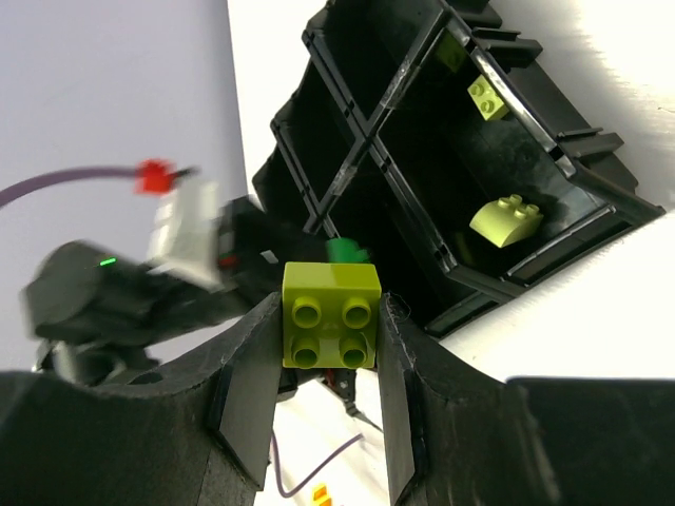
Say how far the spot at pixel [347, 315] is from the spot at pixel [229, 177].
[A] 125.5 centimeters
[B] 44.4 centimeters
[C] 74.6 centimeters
C
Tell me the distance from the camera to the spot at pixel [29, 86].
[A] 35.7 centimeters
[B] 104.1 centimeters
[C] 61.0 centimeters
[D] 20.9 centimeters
C
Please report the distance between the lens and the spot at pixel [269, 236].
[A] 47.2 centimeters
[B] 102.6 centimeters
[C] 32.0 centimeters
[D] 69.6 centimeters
C
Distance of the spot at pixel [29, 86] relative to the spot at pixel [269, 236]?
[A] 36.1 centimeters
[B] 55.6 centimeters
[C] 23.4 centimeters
B
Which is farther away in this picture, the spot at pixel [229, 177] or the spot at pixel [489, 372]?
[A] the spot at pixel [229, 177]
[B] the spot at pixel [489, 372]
A
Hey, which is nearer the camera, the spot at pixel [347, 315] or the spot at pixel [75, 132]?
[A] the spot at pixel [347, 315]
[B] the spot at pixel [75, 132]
A
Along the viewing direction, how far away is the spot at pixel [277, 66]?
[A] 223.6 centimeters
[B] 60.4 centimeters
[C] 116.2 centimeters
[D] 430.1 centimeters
B
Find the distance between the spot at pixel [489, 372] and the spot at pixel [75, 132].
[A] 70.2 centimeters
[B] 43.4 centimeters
A
